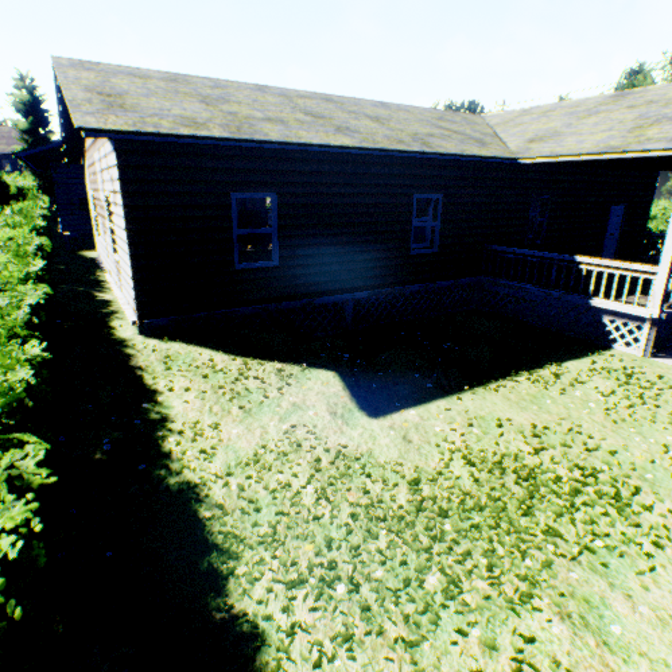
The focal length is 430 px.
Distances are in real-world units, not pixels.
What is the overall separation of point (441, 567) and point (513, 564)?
74cm

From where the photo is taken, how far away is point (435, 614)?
391 centimetres

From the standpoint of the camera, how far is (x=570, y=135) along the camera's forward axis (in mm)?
11485

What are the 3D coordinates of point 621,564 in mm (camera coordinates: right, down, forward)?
(2919, 2340, 4476)

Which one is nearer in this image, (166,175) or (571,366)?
(166,175)

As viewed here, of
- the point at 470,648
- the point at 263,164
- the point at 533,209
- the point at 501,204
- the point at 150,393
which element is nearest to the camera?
the point at 470,648

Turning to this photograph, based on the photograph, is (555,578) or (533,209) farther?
(533,209)

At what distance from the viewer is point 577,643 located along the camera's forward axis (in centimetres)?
370

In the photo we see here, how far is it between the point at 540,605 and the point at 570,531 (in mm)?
1230

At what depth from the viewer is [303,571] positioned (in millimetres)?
4271

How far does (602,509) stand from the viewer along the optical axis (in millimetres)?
5240

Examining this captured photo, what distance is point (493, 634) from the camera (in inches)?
148

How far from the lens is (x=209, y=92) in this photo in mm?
10671

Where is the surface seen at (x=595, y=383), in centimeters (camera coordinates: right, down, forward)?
(519, 93, 868)

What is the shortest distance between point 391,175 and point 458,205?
2618 mm

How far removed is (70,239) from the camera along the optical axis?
802 inches

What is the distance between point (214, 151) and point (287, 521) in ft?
23.2

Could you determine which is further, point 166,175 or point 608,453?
point 166,175

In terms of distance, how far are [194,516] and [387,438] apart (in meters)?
2.94

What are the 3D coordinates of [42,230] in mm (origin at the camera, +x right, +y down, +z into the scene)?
(-7708, -2763, 11189)

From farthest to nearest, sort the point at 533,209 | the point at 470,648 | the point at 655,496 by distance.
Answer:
the point at 533,209
the point at 655,496
the point at 470,648

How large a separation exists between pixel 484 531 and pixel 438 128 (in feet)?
38.5

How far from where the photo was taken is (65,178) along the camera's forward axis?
64.0 ft
